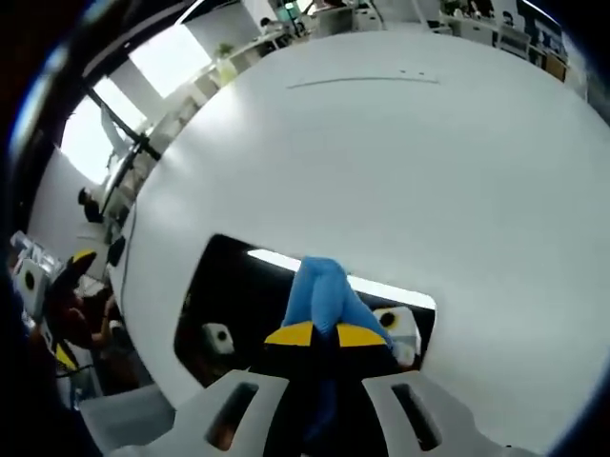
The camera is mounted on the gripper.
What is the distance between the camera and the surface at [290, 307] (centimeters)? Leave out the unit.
12.4
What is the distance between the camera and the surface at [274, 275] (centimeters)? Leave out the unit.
16.0
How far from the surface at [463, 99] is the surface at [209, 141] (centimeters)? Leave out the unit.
46.8
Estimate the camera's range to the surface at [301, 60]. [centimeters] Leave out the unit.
43.3
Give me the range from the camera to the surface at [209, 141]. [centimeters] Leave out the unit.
34.9
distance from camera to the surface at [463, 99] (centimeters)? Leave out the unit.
18.0
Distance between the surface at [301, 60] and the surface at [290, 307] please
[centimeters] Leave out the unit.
64.0
